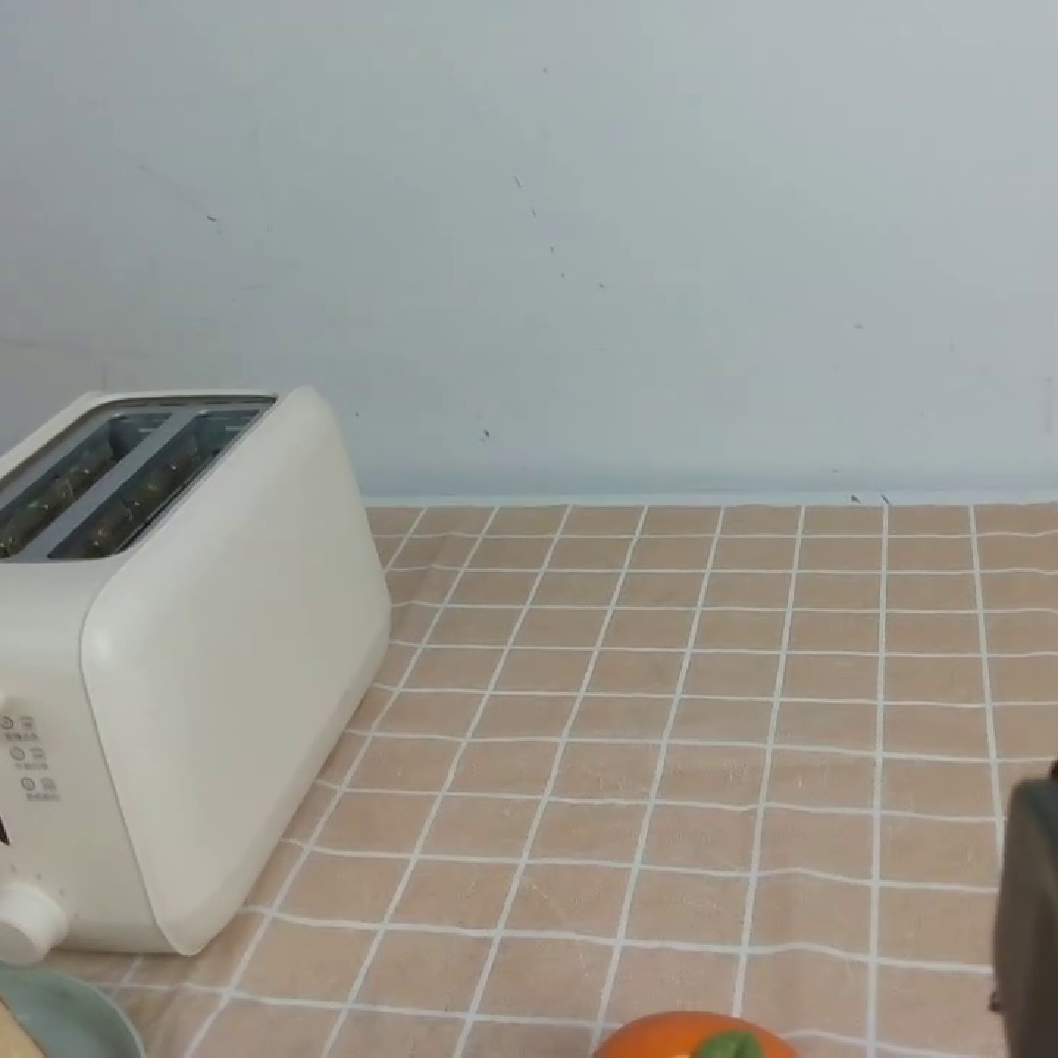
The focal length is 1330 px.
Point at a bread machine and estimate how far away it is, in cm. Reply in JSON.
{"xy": [207, 660], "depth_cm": 49.6}
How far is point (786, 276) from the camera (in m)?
0.748
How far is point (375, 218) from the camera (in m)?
0.784
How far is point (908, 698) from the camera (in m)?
0.622
